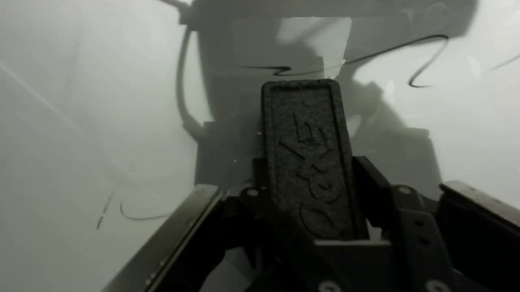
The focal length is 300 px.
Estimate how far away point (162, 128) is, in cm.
19.7
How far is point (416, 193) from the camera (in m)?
0.123
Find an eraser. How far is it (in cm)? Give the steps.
Location: (306, 138)
Edges: (267, 170), (351, 153)
Span in the image = √((351 − 267)² + (170 − 153)²) = 86 px
Real span ≈ 4.4 cm
Depth = focal length × real span ÷ span in the image = 300 × 4.4 ÷ 86 = 15.3 cm
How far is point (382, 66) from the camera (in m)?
0.205
